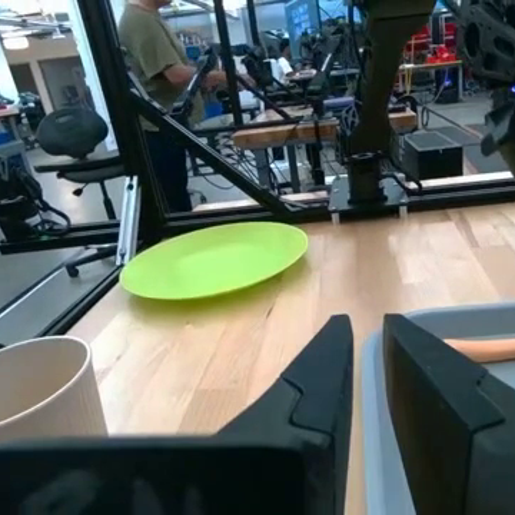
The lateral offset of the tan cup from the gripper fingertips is 19 cm left.
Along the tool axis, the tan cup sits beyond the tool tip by 13 cm.
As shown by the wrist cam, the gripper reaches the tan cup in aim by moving down.
